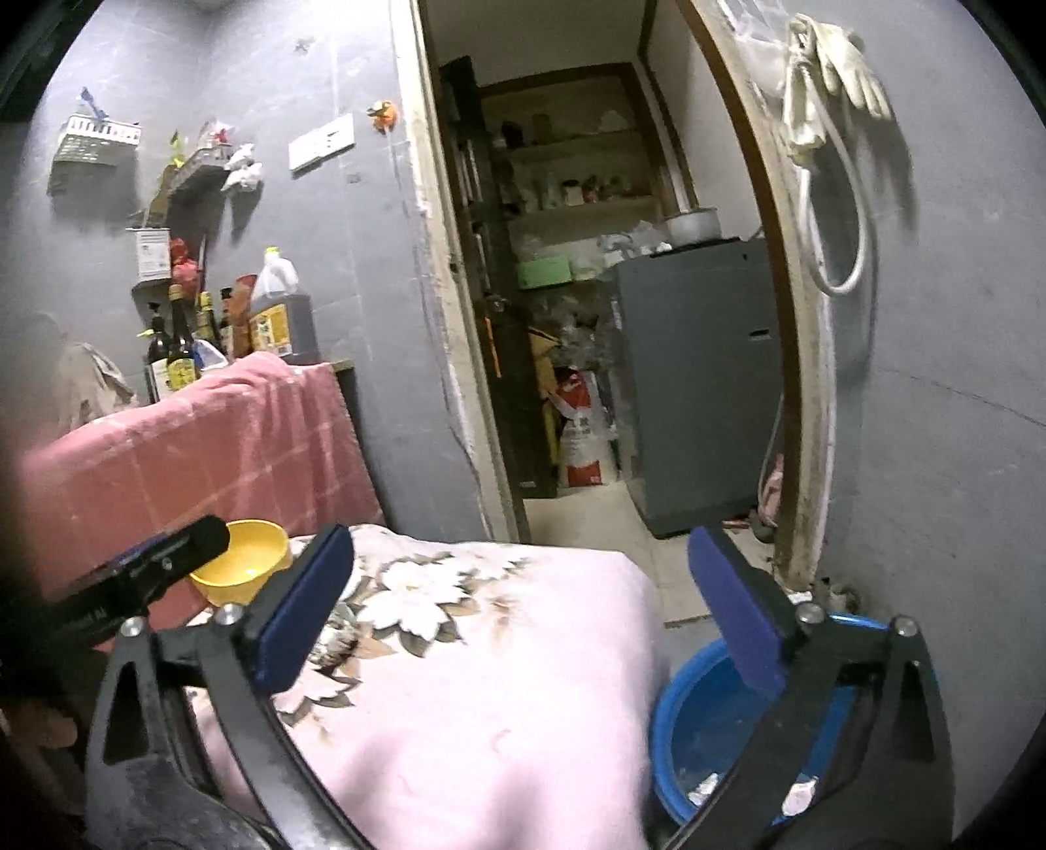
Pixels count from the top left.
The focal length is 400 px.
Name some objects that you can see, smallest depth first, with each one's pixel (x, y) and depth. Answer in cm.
1. yellow bowl: [257, 549]; 42.4 cm
2. large plastic jug: [282, 323]; 61.2 cm
3. dark glass bottle: [182, 369]; 61.3 cm
4. white glove: [243, 157]; 65.8 cm
5. white glove: [248, 178]; 66.9 cm
6. dark glass bottle: [206, 327]; 71.9 cm
7. dark glass bottle: [226, 337]; 72.6 cm
8. gray refrigerator: [695, 370]; 103.2 cm
9. metal pot: [699, 225]; 105.9 cm
10. red and white sack: [586, 459]; 167.6 cm
11. green box: [539, 273]; 178.9 cm

